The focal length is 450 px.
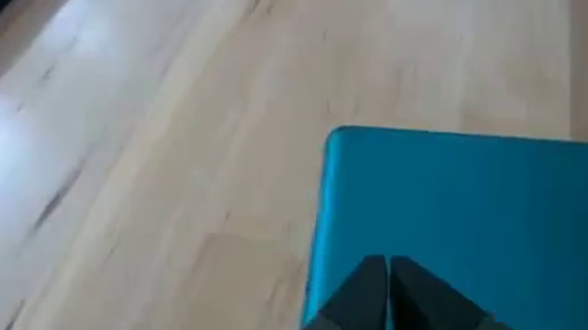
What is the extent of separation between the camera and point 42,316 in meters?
0.15

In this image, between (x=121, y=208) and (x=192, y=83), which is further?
(x=192, y=83)

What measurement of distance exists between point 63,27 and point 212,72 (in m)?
0.09

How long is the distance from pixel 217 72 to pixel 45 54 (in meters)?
0.08

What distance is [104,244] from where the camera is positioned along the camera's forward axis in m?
0.17

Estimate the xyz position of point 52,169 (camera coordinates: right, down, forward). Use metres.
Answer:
(-0.095, 0.002, 0.188)

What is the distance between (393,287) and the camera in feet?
0.29

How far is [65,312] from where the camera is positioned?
0.15m

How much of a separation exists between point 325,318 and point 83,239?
0.13m

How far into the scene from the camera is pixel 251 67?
21.1 centimetres

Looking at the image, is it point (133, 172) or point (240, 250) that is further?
point (133, 172)

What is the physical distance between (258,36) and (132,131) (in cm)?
7.4

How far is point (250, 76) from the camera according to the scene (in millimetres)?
208

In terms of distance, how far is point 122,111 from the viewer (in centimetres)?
20.2

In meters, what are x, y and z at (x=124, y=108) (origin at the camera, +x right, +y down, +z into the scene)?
(-0.072, -0.024, 0.203)

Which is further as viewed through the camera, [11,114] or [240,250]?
[11,114]

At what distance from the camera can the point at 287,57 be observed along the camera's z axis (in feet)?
0.70
